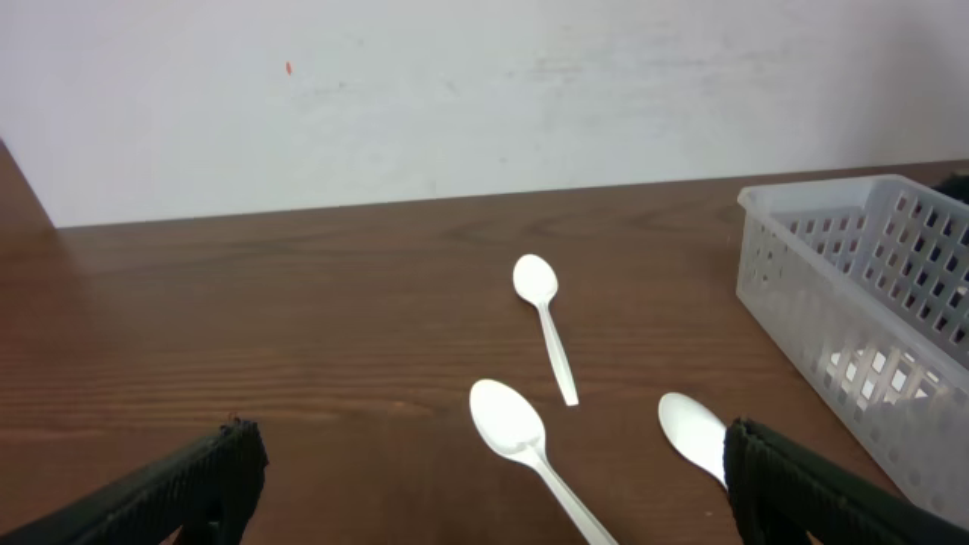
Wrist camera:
does the tool need to go right to center on the white plastic spoon at pixel <694, 430>
True or false? Answer: true
Relative to the gripper, is the basket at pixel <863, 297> on the left? True or false? Answer: false
How far forward is the white plastic spoon at pixel <694, 430>, measured from the fingertips along where the gripper points? Answer: 147 mm
how far till the fingertips are even with the basket Answer: 153 mm
